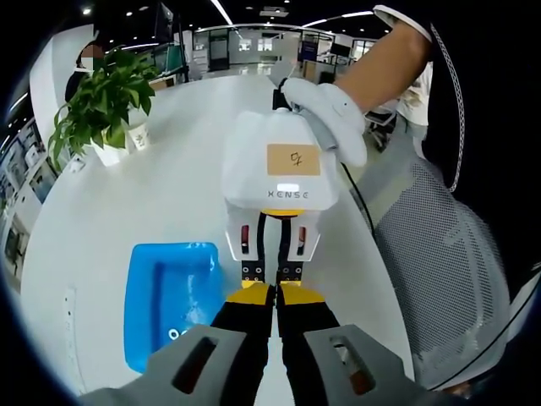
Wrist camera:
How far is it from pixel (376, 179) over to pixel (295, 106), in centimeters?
27.0
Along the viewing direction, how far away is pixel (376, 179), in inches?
11.5
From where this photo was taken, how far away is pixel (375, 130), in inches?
76.7
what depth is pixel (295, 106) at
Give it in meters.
0.092
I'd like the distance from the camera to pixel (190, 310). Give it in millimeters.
180
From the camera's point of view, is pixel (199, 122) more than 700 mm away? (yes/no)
no
